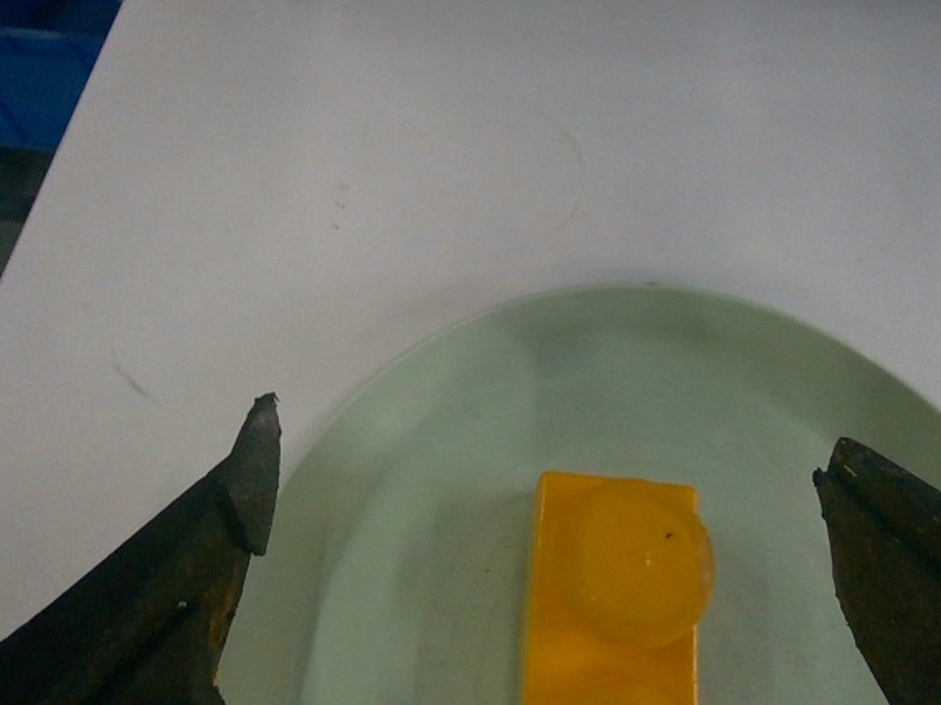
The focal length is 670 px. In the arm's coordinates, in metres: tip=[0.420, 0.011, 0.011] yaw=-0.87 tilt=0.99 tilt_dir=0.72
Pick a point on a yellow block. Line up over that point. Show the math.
Yellow block: at (618, 608)
Going straight down, the gripper lands at: (534, 536)
Gap right in the image ≈ 0.011 m
Gap up in the image ≈ -0.018 m
Image right, in the arm's axes = (cos(yaw), sin(yaw)) = (cos(-0.87), sin(-0.87)) = (0.645, -0.764)
Image up, in the arm's axes = (-sin(yaw), cos(yaw)) = (0.764, 0.645)
Move = gap right × image right + gap up × image up = 0.011 × (0.645, -0.764) + (-0.018) × (0.764, 0.645) = (-0.007, -0.020) m
Target = tip + move = (0.420, 0.011) + (-0.007, -0.020) = (0.413, -0.009) m
Distance to move = √((-0.007)² + (-0.020)²) = 0.021 m
Lined up before the move (within 0.02 m)? 0.021 ≥ 0.02, so no
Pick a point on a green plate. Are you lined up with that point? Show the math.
Green plate: at (423, 459)
Going straight down, the gripper lands at: (534, 536)
Gap right in the image ≈ -0.026 m
Gap up in the image ≈ 0.018 m
Image right, in the arm's axes = (cos(yaw), sin(yaw)) = (cos(-0.87), sin(-0.87)) = (0.645, -0.764)
Image up, in the arm's axes = (-sin(yaw), cos(yaw)) = (0.764, 0.645)
Move = gap right × image right + gap up × image up = -0.026 × (0.645, -0.764) + 0.018 × (0.764, 0.645) = (-0.003, 0.031) m
Target = tip + move = (0.420, 0.011) + (-0.003, 0.031) = (0.417, 0.042) m
Distance to move = √((-0.003)² + 0.031²) = 0.031 m
Lined up (within 0.02 m)? 0.031 ≥ 0.02, so no
